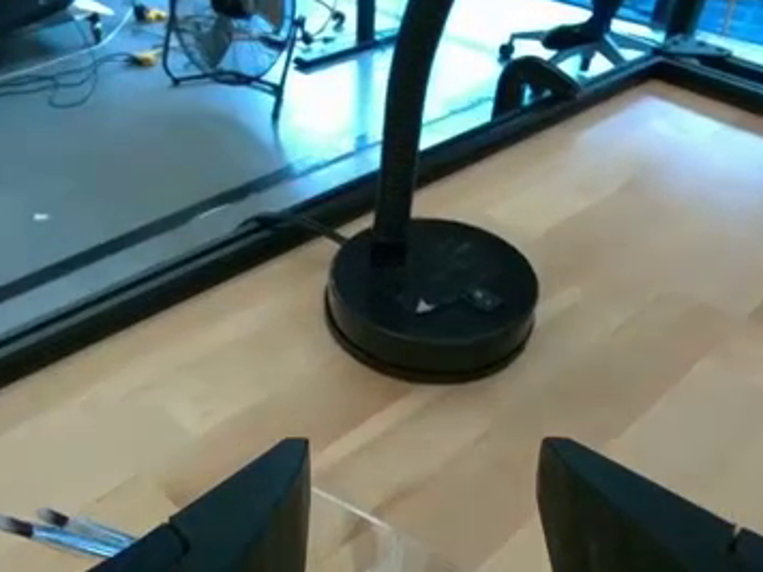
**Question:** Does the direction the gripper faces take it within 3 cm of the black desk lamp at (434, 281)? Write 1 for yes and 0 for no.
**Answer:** 0

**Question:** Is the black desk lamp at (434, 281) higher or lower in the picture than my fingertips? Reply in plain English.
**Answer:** In the picture, the black desk lamp at (434, 281) appears higher than the fingertips.

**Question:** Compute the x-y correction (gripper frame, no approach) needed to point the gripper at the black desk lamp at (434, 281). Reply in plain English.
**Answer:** The gripper should go 4.2 cm to the right and 4.5 cm down.

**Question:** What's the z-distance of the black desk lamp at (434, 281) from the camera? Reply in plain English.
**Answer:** It's 40.9 cm away.

